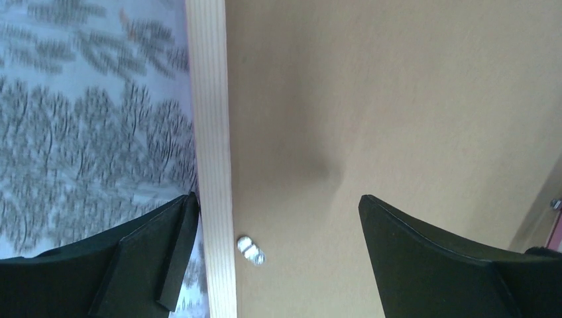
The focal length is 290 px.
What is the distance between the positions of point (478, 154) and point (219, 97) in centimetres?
18.9

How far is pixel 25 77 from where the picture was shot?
0.371 feet

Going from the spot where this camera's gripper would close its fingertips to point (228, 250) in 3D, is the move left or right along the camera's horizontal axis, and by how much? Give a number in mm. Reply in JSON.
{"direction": "left", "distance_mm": 29}

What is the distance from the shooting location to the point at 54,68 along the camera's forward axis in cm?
11.5

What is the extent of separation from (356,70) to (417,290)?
11.5cm

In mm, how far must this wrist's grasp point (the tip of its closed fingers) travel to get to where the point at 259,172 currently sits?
21

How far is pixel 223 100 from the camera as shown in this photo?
13.9 cm

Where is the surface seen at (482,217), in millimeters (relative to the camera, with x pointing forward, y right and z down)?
(233, 165, 46)

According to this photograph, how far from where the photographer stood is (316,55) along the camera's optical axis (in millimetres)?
148

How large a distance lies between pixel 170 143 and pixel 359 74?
10.7 cm

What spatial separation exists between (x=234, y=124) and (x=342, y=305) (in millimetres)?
167

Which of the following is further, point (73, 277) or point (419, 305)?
point (419, 305)

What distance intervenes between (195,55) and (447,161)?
0.177 metres

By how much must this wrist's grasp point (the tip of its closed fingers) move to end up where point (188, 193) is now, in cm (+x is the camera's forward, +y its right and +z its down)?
(0.2, -4.8, -0.2)

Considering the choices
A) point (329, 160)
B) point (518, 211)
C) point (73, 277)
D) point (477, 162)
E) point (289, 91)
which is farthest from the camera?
point (518, 211)

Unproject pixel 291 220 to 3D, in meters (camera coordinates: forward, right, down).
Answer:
(0.180, 0.006, 0.037)

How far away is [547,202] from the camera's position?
25.7cm

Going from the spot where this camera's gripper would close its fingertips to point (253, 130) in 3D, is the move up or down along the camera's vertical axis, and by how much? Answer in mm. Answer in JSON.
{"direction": "up", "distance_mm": 35}

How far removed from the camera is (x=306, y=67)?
0.149 metres

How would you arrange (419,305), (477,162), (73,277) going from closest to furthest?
(73,277), (419,305), (477,162)

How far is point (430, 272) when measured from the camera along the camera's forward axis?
7.9cm

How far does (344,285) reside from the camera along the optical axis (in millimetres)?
216

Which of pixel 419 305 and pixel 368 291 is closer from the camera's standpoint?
pixel 419 305

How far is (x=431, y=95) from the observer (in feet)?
0.581

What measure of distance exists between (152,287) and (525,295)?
102 mm

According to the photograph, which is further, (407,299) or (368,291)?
(368,291)

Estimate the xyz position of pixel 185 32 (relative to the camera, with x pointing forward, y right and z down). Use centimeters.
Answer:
(12.7, -4.3, -5.8)
